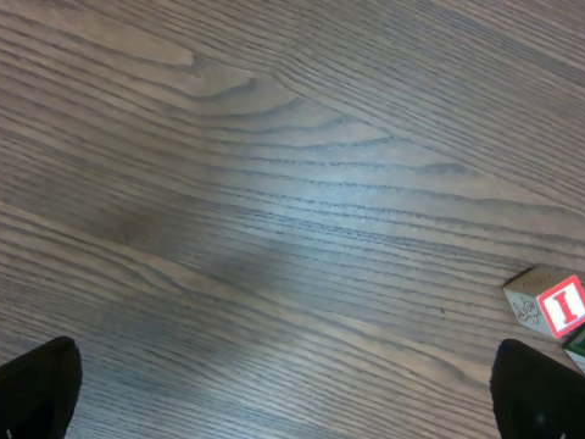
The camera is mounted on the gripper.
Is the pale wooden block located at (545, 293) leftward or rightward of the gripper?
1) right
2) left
1)

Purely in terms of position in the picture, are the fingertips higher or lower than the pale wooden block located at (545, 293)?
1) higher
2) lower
2)

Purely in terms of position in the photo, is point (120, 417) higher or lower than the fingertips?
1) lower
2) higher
1)

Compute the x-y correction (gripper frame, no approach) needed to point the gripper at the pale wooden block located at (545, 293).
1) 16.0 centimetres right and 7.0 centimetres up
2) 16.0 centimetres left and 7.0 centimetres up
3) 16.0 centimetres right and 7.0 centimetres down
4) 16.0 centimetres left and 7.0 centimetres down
3)

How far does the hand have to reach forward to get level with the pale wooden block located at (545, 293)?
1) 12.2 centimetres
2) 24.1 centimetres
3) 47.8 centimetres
1)

